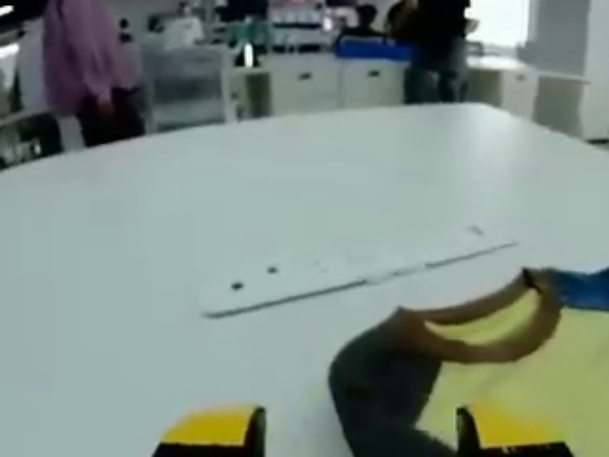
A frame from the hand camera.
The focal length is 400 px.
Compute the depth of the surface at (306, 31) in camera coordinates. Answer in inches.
199.6 inches.
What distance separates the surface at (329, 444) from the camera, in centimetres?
18.7 centimetres.
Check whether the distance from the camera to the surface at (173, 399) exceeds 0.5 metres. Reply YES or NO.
NO.
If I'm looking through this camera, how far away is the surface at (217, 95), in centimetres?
195.4 centimetres.
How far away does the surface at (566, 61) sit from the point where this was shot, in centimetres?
321.5 centimetres.
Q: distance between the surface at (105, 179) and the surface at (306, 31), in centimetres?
521.8 centimetres.
